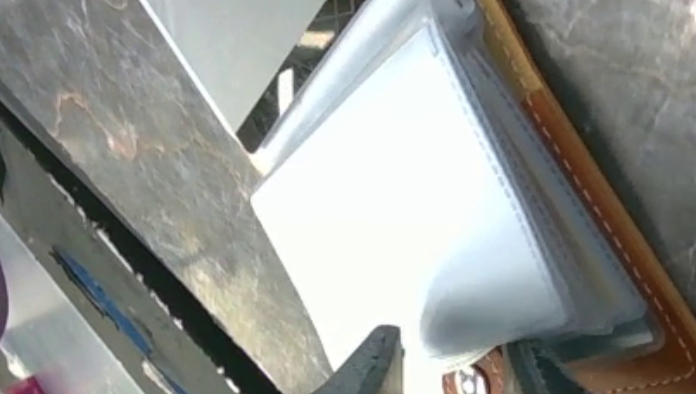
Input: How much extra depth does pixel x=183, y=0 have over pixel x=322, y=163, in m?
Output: ~0.035 metres
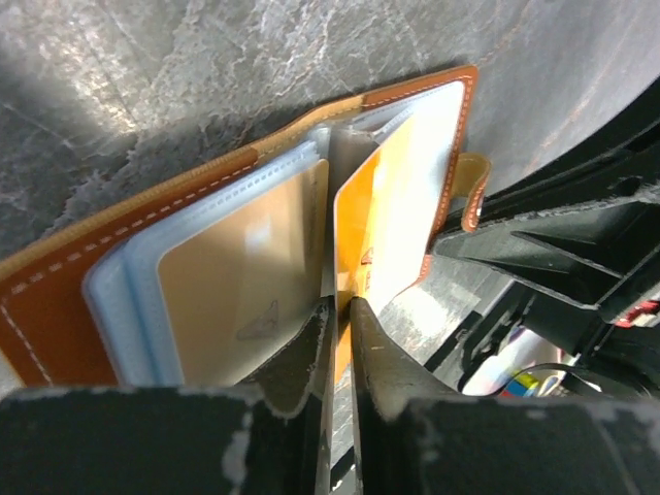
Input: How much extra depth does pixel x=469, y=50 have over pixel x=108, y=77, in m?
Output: ~0.076 metres
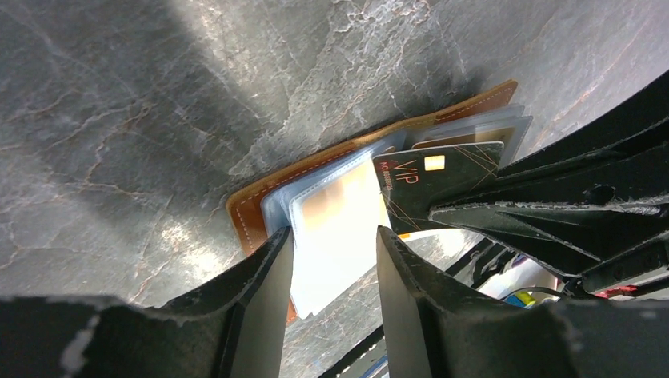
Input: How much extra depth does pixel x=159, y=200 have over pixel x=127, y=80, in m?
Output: ~0.025 metres
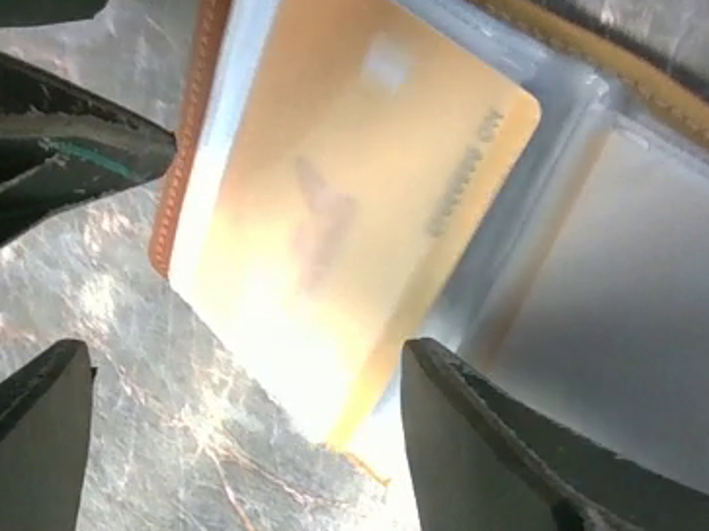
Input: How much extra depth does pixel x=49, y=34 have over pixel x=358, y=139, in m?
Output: ~0.067 metres
